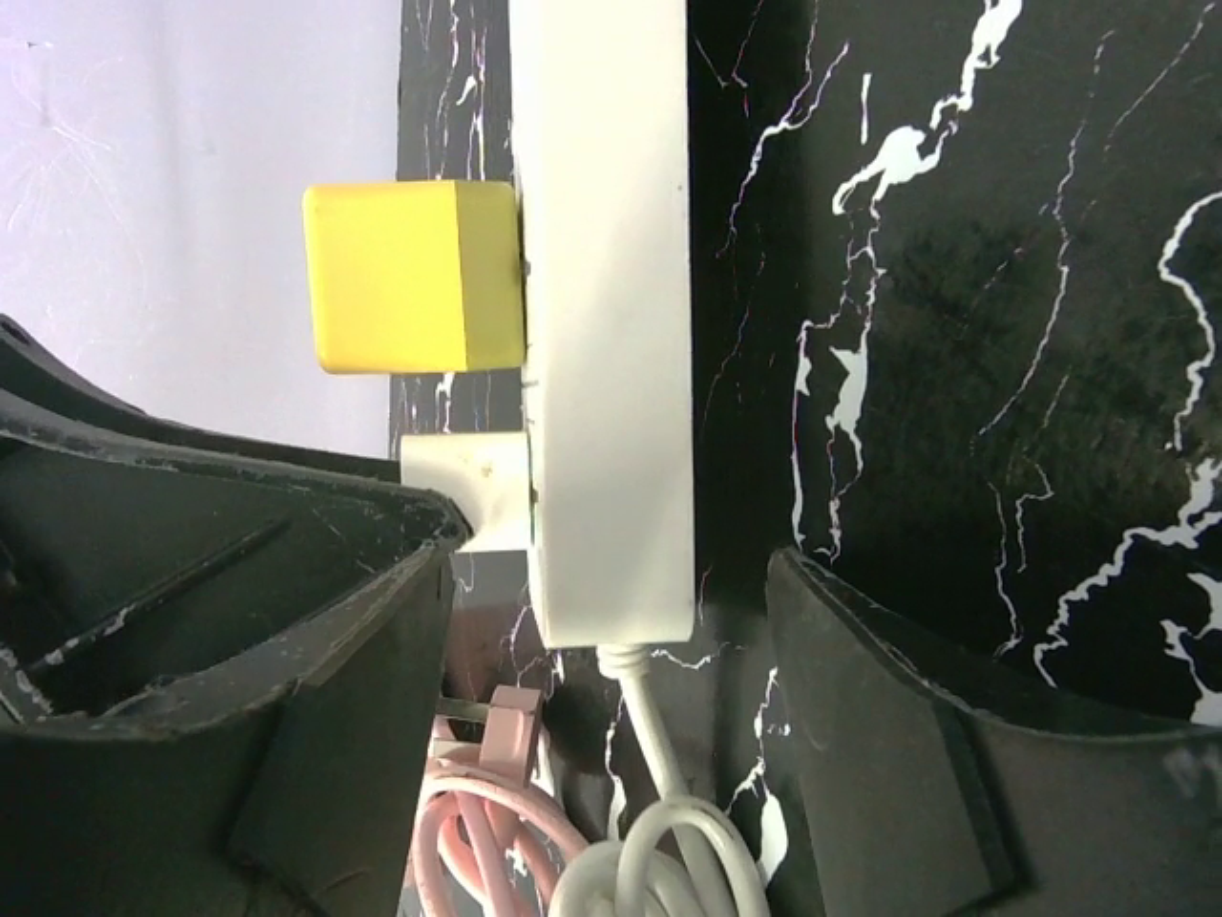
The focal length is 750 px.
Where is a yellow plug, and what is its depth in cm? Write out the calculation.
Location: (411, 277)
Endpoints: (409, 183), (417, 373)
Span in the image = sqrt((417 - 409)**2 + (373 - 183)**2) = 190 px
Real span ~ 4.0 cm
Distance from the camera = focal length * real span / span in the image = 750 * 4.0 / 190 = 15.8 cm
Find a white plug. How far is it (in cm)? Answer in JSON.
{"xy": [468, 488], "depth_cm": 16.5}
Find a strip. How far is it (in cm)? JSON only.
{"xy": [604, 287], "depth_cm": 14.0}
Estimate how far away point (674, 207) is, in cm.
13.8
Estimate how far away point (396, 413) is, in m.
0.43
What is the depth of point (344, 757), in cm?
9.1
